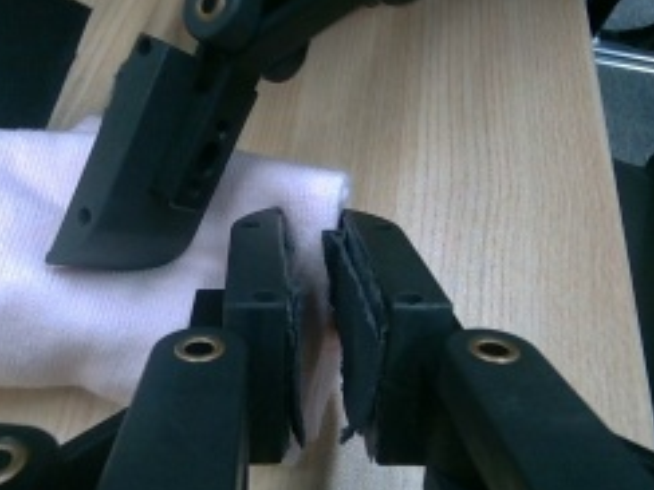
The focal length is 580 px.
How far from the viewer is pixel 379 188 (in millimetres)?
143

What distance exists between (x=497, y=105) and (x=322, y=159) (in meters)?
0.05

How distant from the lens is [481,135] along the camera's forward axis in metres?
0.16

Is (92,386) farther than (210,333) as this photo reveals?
Yes

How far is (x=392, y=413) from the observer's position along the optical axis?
0.262 ft

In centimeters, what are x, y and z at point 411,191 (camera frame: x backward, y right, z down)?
(-14.4, 2.0, -1.3)

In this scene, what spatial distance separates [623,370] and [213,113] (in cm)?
9.9

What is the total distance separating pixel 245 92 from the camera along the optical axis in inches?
3.86

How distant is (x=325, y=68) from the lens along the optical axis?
162 millimetres

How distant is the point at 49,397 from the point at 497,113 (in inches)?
5.11

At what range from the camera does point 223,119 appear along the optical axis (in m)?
0.10

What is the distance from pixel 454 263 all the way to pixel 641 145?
3.580ft

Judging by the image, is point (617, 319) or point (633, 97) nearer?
point (617, 319)

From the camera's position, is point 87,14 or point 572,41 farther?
point 572,41

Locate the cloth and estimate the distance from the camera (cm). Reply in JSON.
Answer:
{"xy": [9, 271], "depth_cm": 8.5}

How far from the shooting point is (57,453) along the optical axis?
0.06 m

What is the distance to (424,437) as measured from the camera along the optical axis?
0.08 meters

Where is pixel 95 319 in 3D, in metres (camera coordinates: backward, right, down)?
(-0.088, -0.037, 0.012)
